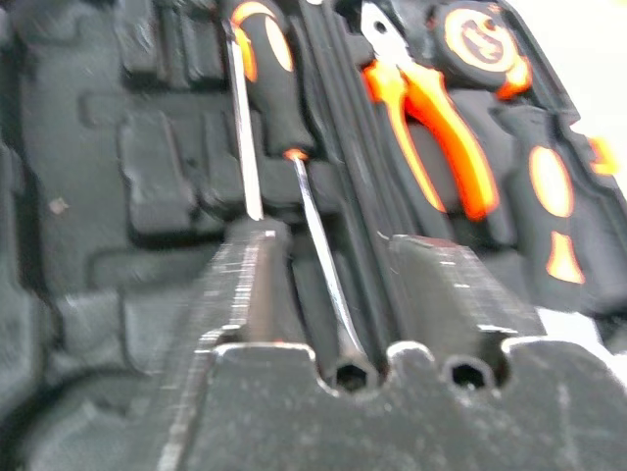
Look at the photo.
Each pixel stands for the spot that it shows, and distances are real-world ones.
If I drew a straight line from the spot at (452, 75) to the spot at (583, 256), how long would it be? Tell me briefly. Answer: Straight line: 11.5 centimetres.
Calculate the distance from the spot at (612, 147) to the spot at (264, 321). Answer in a sentence. Answer: They're about 24.8 centimetres apart.
In terms of depth, which comes first from the camera: the spot at (264, 321) or the spot at (413, 146)? Tell me briefly. Answer: the spot at (264, 321)
I want to know how far the spot at (583, 256) is from the camera. Answer in a sentence. Answer: Its depth is about 18.3 centimetres.
